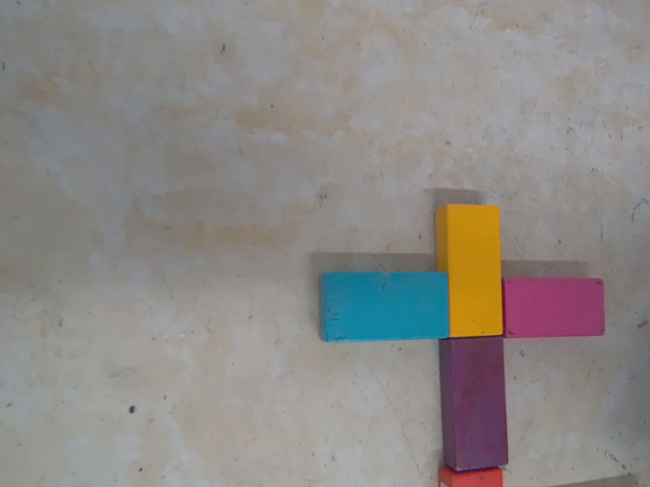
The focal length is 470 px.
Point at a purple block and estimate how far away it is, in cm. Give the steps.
Location: (468, 357)
Opposite edges: (442, 405), (505, 402)
Size in the image = √((505 − 442)² + (405 − 402)²) = 63 px
True size ≈ 3.1 cm
Distance = focal length × true size / size in the image = 470 × 3.1 / 63 = 23.1 cm
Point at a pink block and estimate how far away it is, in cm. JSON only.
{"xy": [553, 307], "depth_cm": 23.9}
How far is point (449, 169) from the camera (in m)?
0.243
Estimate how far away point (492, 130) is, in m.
0.252
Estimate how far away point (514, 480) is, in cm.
24.3
